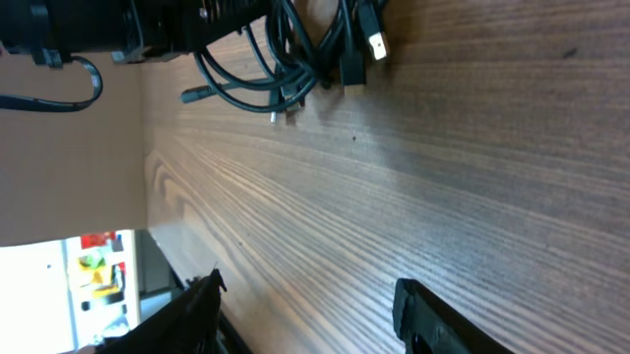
- The spot at (x=140, y=207) — depth in cm?
= 83.6
- What's the camera depth reading for the spot at (x=184, y=255) in cm?
= 59.5
- What distance is there between the spot at (x=247, y=187) and the spot at (x=184, y=255) in cm?
= 31.4
- Depth estimate for the spot at (x=627, y=136), please. Use cm.
= 11.7
- Estimate the true distance between the spot at (x=101, y=63) and the spot at (x=627, y=136). Use cm.
= 88.9
- Could you estimate how far the spot at (x=247, y=187) is from the camera in cm?
= 36.5
- Judging by depth only, is the spot at (x=582, y=87) nearer to the viewer than the spot at (x=101, y=63)? (Y/N)
= Y.
